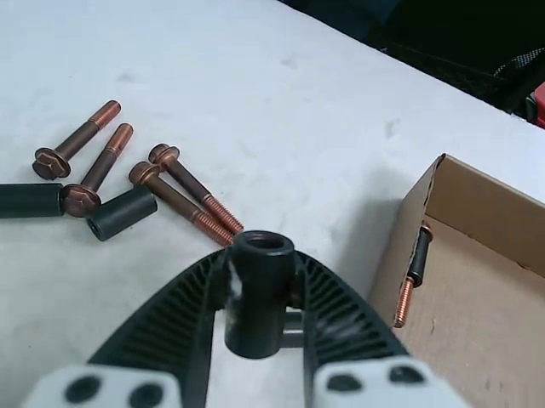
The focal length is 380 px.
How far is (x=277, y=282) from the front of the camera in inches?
4.81

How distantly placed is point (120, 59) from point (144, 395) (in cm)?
32.5

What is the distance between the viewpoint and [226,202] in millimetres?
257

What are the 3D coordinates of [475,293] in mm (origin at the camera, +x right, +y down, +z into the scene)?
(130, 59, 256)

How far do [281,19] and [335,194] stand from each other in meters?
0.278

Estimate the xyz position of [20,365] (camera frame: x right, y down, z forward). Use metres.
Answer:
(-0.114, 0.071, 0.169)

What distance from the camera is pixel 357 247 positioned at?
260 mm

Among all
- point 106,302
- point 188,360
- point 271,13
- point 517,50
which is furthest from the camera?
point 517,50

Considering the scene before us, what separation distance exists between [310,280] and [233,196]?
0.153m

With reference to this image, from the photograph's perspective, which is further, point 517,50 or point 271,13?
point 517,50

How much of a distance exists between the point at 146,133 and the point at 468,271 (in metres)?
0.248

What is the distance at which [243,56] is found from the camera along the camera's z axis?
1.262ft

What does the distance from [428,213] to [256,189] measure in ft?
0.416

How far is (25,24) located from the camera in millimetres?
330

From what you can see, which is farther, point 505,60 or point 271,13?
point 505,60

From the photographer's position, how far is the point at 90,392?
70 mm

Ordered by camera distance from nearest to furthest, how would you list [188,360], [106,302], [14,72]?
[188,360], [106,302], [14,72]

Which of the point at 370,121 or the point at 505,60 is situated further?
the point at 505,60

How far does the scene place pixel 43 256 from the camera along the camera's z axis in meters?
0.202

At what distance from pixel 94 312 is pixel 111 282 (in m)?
0.017

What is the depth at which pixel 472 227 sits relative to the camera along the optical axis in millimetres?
271

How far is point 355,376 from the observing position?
77 mm

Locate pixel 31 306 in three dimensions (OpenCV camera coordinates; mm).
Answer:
(-120, 49, 186)
